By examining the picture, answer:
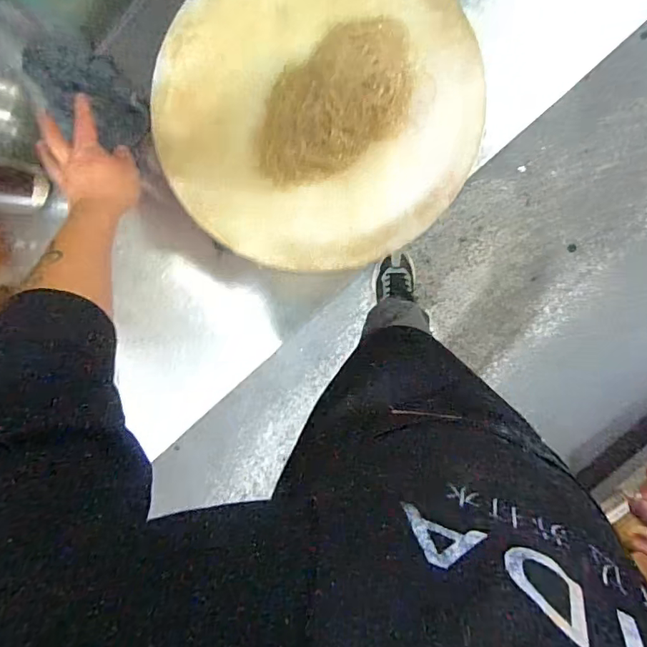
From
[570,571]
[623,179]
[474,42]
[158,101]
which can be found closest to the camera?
[570,571]

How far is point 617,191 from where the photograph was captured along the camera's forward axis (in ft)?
4.207

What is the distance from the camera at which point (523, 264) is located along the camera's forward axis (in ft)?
4.351

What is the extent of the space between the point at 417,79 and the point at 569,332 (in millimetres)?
1042

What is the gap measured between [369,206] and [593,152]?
3.522 feet

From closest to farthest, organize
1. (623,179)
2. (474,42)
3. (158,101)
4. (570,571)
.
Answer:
(570,571)
(474,42)
(158,101)
(623,179)

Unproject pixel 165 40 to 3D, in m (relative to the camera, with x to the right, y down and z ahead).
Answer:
(-0.198, -0.357, 0.576)

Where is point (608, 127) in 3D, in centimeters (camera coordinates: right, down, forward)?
(81.7, -55.6, 126.4)

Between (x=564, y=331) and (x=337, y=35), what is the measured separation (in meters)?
1.111

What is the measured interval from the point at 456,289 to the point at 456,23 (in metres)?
0.912

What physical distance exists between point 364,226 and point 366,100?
0.149 metres

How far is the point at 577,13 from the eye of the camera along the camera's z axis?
0.526m

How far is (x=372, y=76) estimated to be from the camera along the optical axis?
1.688ft

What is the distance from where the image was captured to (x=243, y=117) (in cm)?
58.4

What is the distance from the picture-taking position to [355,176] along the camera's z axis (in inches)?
22.05

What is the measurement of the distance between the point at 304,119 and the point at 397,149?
0.383ft

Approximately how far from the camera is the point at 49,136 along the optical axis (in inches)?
21.57

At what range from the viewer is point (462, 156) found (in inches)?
21.49

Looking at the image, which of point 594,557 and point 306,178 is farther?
point 306,178

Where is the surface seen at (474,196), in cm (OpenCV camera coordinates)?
(42.9, -36.0, 130.5)

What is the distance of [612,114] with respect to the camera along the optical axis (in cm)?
125.7

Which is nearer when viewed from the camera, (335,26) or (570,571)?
(570,571)

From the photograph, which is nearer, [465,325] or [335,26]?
[335,26]
